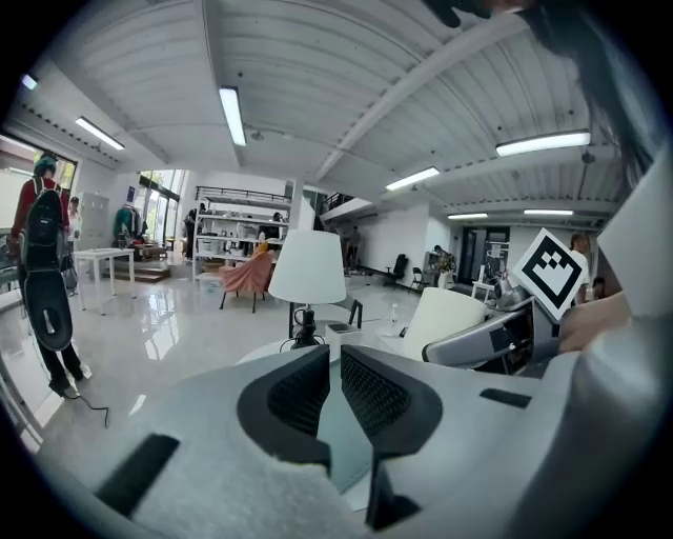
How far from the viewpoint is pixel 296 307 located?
1.071 metres

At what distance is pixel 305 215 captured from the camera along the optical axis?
221.45 inches

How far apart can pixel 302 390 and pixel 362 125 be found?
8.760ft

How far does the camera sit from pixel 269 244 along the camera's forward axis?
3387 millimetres

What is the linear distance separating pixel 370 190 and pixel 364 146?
1.939 meters

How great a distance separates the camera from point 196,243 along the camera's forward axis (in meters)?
2.475

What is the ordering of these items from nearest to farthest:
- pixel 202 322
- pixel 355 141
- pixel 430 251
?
pixel 202 322
pixel 355 141
pixel 430 251

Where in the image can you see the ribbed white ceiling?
(314,84)

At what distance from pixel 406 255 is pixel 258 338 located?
15.064 ft

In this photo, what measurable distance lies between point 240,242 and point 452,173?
4.661m

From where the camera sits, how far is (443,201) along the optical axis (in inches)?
156.34

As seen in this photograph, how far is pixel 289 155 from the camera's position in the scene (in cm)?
279.4

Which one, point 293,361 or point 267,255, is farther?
point 267,255

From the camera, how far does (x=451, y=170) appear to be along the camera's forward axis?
8.037 feet

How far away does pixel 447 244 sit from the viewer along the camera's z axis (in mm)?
4788

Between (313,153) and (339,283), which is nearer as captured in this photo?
(339,283)

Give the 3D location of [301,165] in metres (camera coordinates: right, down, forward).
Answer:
(-0.822, -2.379, 3.243)

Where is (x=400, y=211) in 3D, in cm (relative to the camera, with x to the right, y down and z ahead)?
(208.4, -191.0, 487.0)
